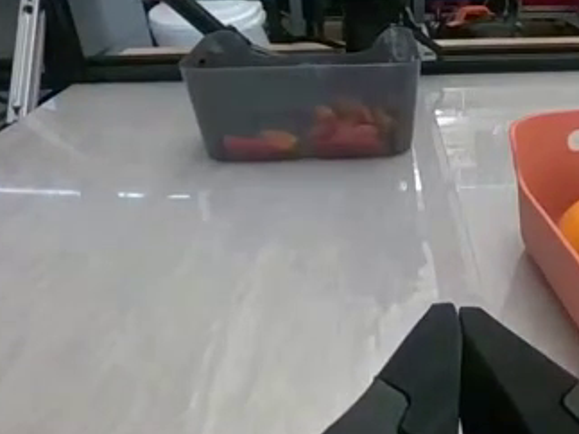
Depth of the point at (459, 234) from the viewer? I'd estimate 384 mm.
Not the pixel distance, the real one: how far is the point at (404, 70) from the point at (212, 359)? Just about 275 mm.
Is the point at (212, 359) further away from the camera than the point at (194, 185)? no
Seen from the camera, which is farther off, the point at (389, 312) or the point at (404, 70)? I think the point at (404, 70).
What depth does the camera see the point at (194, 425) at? The point at (194, 425) sits about 272 mm away.
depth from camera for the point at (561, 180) Roughly 349 mm from the viewpoint.
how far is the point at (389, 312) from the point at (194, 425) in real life Estimated: 117 mm.
